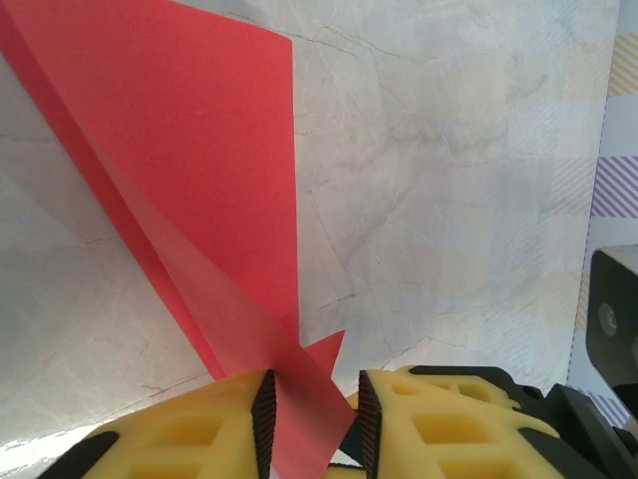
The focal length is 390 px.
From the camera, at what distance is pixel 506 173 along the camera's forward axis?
1.008ft

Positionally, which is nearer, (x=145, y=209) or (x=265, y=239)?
(x=145, y=209)

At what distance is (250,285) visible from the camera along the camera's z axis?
0.481ft

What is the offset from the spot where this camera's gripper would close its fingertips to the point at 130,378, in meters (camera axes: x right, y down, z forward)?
(-0.058, 0.008, 0.028)

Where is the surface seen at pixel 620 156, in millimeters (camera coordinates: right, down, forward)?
(431, -119, 543)

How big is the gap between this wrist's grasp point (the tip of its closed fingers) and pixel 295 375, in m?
0.012

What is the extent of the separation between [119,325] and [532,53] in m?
0.360

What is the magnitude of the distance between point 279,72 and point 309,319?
10.2 centimetres

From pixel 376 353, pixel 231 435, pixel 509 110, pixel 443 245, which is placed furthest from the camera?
pixel 509 110

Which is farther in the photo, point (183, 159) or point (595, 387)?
point (595, 387)

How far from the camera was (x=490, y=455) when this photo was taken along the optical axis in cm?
5.6

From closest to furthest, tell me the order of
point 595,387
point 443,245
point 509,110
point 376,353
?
1. point 376,353
2. point 443,245
3. point 509,110
4. point 595,387

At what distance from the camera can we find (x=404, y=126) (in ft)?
0.672

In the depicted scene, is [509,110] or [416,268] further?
[509,110]

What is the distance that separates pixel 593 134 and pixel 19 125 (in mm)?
587

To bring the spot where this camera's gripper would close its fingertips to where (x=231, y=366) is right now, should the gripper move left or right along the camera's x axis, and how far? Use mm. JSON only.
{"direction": "left", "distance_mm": 28}

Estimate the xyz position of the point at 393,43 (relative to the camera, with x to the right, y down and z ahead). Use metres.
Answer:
(0.039, -0.097, 0.191)

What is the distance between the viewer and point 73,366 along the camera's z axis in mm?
109

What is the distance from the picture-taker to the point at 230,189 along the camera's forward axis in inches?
5.23

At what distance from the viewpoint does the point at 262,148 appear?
141 mm

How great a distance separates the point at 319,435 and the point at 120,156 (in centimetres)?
9.9

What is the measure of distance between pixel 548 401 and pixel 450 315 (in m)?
0.125

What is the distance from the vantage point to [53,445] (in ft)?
0.355

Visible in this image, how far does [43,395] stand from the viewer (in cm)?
10.5

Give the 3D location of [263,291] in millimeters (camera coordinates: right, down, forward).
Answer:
(-19, 20, 152)

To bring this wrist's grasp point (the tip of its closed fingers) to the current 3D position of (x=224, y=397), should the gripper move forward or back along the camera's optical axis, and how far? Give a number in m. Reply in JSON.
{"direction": "back", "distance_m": 0.018}
